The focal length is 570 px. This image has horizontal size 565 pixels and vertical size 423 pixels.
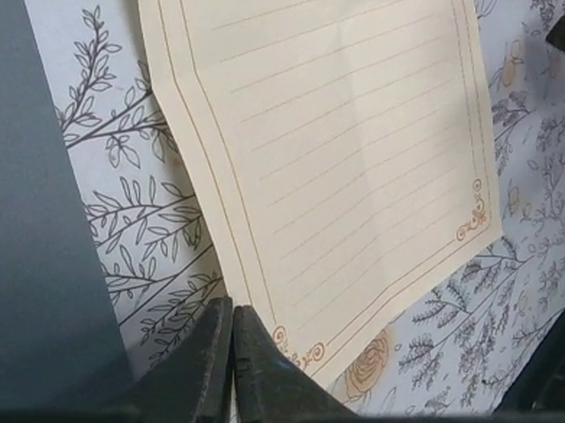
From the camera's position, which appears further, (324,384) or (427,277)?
(427,277)

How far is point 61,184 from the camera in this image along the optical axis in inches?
4.75

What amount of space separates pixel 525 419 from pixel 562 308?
0.368 meters

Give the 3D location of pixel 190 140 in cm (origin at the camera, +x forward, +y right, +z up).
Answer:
(14.3, -2.3, 1.8)

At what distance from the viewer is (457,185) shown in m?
0.243

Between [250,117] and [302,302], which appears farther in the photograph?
[302,302]

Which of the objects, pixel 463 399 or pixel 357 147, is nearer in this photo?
pixel 357 147

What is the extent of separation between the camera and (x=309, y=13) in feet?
0.545

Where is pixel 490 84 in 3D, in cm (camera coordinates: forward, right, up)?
(24.8, 8.7, 5.3)

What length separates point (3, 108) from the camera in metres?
0.110

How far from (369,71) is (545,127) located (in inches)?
5.76

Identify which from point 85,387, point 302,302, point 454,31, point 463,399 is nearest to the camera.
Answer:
point 85,387

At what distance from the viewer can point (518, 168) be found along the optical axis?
0.281 meters

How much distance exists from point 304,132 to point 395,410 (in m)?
0.135

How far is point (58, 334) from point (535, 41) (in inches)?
9.53

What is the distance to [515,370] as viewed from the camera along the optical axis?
0.327 m

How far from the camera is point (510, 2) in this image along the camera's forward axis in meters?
0.247

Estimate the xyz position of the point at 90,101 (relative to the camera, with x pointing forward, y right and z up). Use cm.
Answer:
(12.3, -4.2, 2.4)

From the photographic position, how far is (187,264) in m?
0.149

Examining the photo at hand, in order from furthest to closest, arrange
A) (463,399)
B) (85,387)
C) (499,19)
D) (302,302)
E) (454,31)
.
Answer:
(463,399)
(499,19)
(454,31)
(302,302)
(85,387)

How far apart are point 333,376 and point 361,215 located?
58mm

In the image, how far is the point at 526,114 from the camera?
27.6cm
